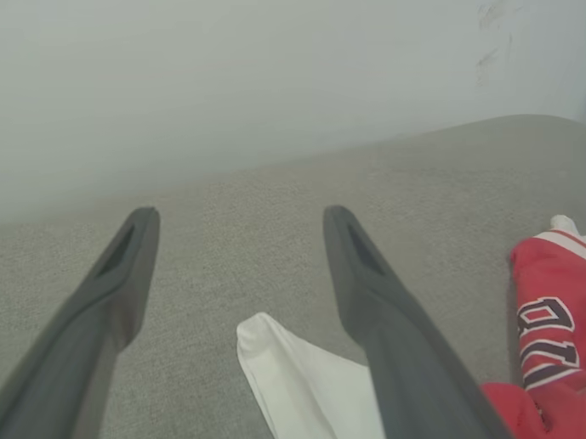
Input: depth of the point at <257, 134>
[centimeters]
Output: 64.1cm
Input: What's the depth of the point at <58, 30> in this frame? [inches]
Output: 17.0in
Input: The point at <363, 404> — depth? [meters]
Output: 0.246m
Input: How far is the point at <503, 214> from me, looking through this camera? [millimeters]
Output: 406mm
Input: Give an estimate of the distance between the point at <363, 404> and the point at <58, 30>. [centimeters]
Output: 47.8cm
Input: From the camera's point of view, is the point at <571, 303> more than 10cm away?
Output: Yes
